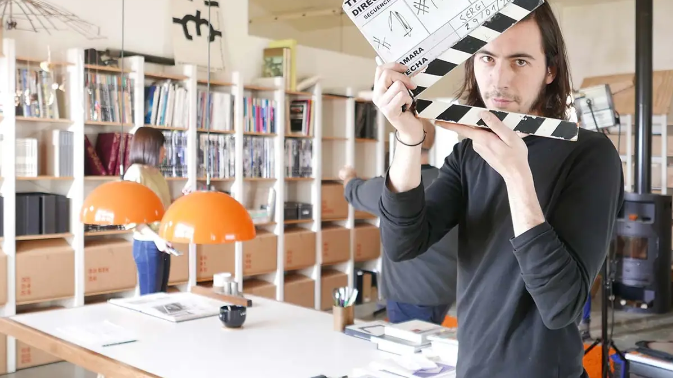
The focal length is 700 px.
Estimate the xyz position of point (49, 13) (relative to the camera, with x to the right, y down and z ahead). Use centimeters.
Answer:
(-205, -127, 532)

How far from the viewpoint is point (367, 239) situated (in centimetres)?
753

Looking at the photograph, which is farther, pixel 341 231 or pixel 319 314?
pixel 341 231

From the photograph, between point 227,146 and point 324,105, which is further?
point 324,105

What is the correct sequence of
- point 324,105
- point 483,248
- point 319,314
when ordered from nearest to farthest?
point 483,248 < point 319,314 < point 324,105

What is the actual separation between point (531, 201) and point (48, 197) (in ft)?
15.5

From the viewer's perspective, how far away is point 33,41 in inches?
207

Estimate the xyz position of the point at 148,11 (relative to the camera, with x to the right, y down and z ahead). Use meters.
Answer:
(-1.51, -1.44, 5.90)

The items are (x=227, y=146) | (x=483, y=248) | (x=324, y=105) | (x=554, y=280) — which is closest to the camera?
(x=554, y=280)

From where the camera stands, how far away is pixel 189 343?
2921 mm

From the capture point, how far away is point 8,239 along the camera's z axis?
4.98 metres

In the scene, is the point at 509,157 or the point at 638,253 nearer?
the point at 509,157

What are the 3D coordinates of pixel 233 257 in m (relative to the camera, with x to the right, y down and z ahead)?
(-0.88, 0.60, 6.19)

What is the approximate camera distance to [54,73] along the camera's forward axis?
17.3 feet

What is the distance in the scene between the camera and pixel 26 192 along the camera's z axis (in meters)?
5.32

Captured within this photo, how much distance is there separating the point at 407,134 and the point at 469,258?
308 millimetres

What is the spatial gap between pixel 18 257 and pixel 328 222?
3.24 m

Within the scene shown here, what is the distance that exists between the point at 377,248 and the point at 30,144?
373 centimetres

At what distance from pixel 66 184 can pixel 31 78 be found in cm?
85

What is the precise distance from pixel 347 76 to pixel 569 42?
373 centimetres

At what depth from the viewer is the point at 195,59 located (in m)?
6.14

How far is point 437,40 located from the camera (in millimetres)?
1203

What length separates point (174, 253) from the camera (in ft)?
13.3
